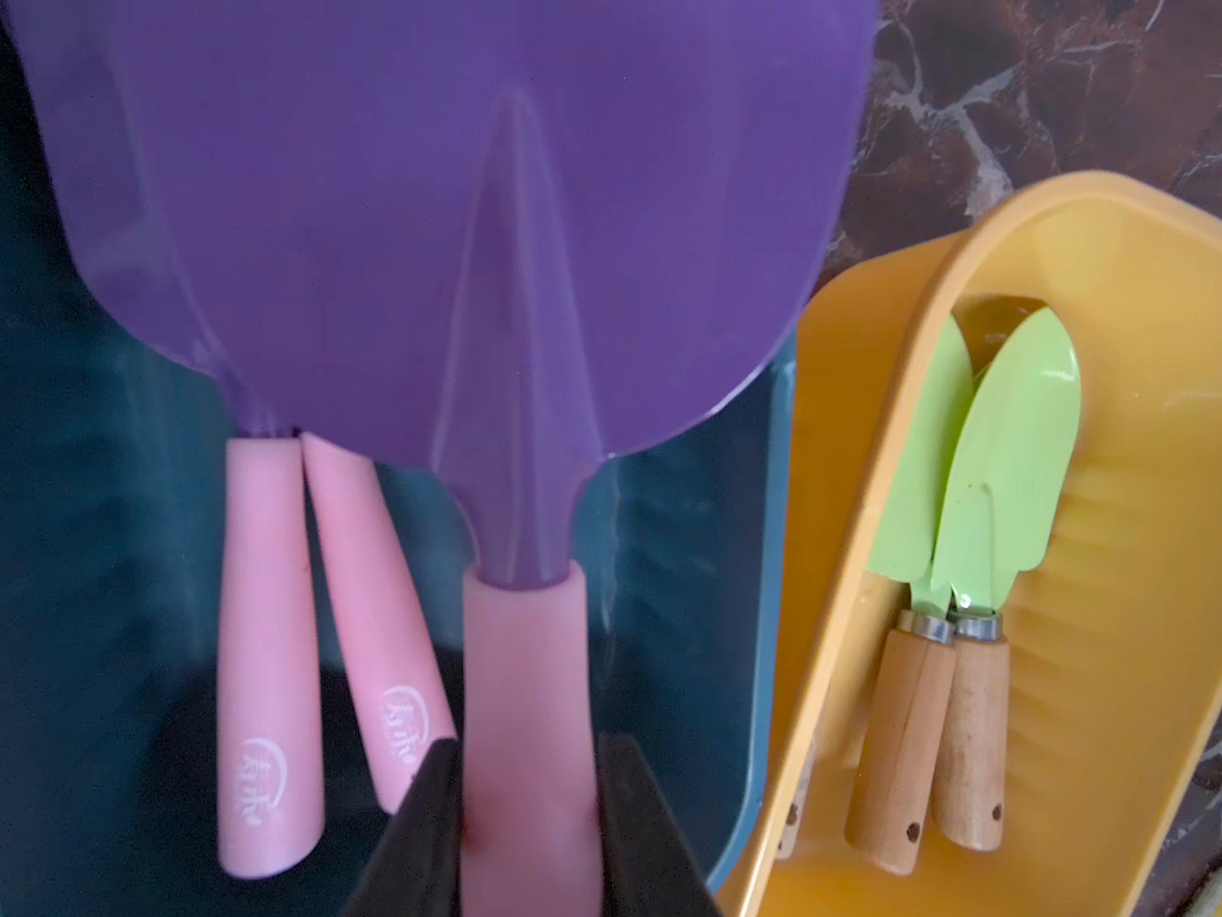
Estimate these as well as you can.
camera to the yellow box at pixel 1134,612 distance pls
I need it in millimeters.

The camera is 189 millimeters from the yellow box at pixel 1134,612.

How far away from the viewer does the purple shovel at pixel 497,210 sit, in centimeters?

6 centimeters.

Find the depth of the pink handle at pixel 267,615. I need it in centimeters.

It's about 13 centimeters away.

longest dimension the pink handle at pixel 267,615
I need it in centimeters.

Somewhere around 10 centimeters.

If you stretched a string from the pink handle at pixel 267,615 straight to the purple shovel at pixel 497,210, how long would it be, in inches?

My estimate is 4 inches.

